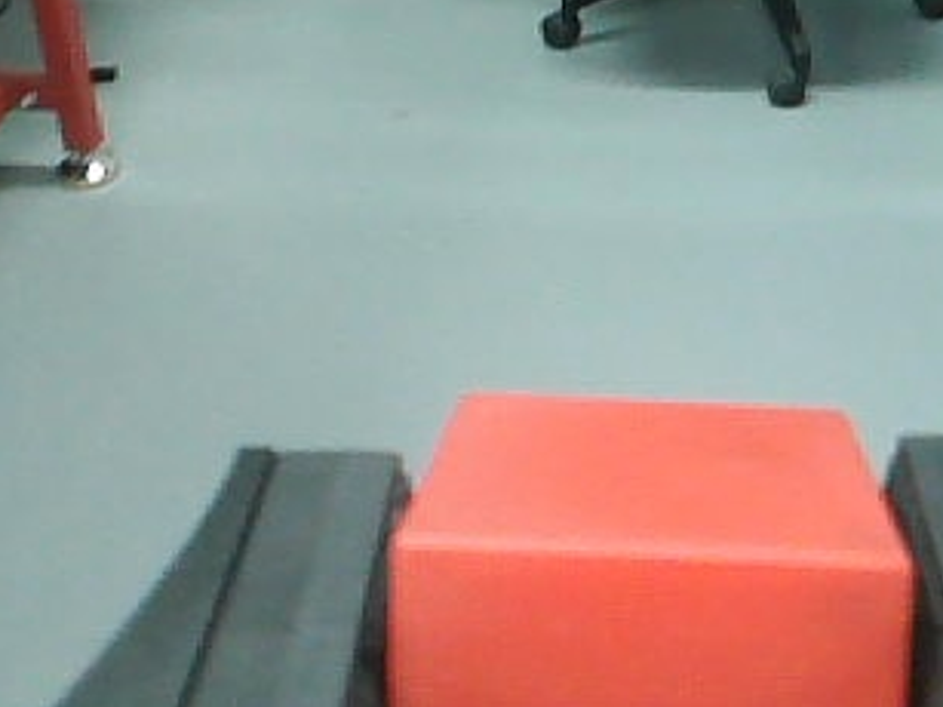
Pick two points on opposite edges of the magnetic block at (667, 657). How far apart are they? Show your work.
Actual span: about 3.1 cm
Edge pixels: (391, 657), (907, 657)
Span in the image = 907 - 391 = 516 px
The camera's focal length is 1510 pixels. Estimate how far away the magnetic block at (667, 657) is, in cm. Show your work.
Depth = focal length * actual span / span in the image = 1510 * 3.1 / 516 = 9.1 cm
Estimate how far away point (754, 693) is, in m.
0.093
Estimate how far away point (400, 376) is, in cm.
164.4
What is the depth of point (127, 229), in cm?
188.7
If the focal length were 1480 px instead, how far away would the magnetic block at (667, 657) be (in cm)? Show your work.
Depth = focal length * actual span / span in the image = 1480 * 3.1 / 516 = 8.9 cm
